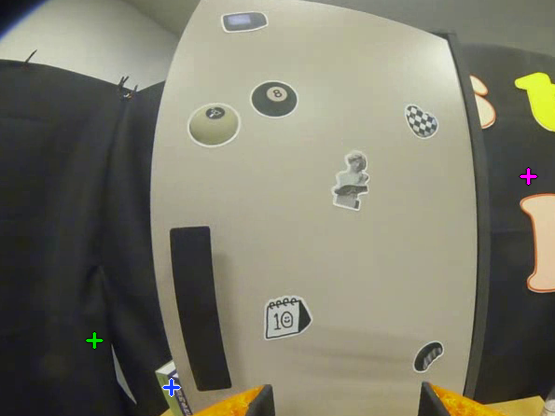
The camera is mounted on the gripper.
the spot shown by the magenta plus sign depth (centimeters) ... 61
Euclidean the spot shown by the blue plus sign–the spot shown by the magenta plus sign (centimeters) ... 106
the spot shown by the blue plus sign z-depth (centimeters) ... 53
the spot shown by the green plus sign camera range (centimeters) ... 76
